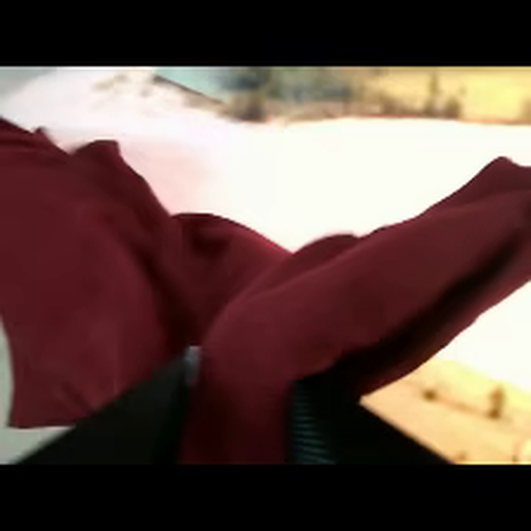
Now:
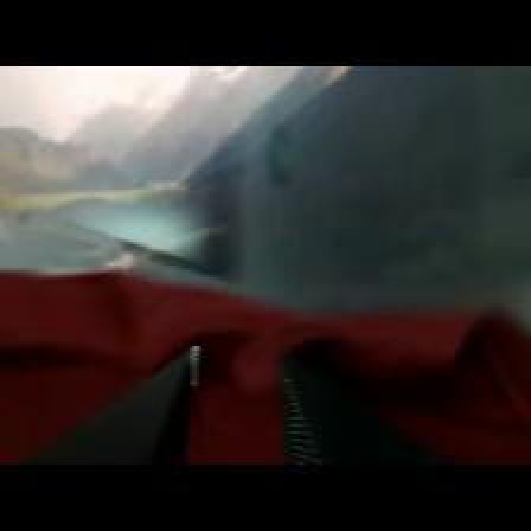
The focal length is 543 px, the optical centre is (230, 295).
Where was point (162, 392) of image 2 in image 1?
on the gripper
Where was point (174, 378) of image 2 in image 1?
on the gripper
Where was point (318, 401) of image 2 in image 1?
on the gripper
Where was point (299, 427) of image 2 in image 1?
on the gripper
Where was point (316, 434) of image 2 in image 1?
on the gripper
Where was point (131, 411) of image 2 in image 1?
on the gripper
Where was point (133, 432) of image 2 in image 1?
on the gripper
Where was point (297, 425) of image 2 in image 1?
on the gripper
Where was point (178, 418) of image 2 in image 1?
on the gripper
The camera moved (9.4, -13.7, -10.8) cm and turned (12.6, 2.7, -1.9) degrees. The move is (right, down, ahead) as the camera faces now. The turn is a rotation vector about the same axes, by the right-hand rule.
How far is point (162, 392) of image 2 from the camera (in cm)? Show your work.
In image 1: it moves with the camera, so can't triangulate
Depth: about 15.8 cm
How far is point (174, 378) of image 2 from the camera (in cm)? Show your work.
In image 1: it moves with the camera, so can't triangulate
Depth: about 16.9 cm
